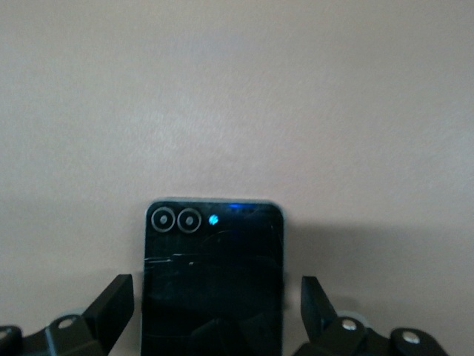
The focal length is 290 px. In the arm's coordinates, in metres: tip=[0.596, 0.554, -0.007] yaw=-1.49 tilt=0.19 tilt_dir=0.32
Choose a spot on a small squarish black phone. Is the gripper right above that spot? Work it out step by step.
Small squarish black phone: pixel (212, 278)
Spot straight below the gripper: (220, 283)
Offset right in the image ≈ -0.002 m
Offset up in the image ≈ 0.007 m
Image right, in the arm's axes = (cos(yaw), sin(yaw)) = (cos(-1.49), sin(-1.49)) = (0.081, -0.997)
Image up, in the arm's axes = (-sin(yaw), cos(yaw)) = (0.997, 0.081)
Move = offset right * image right + offset up * image up = -0.002 * (0.081, -0.997) + 0.007 * (0.997, 0.081) = (0.007, 0.003) m
Goal = tip + move = (0.596, 0.554) + (0.007, 0.003) = (0.603, 0.557) m
Length of the move = sqrt(0.007^2 + 0.003^2) = 0.008 m
Lined up (within 0.02 m)? 0.008 < 0.02, so yes
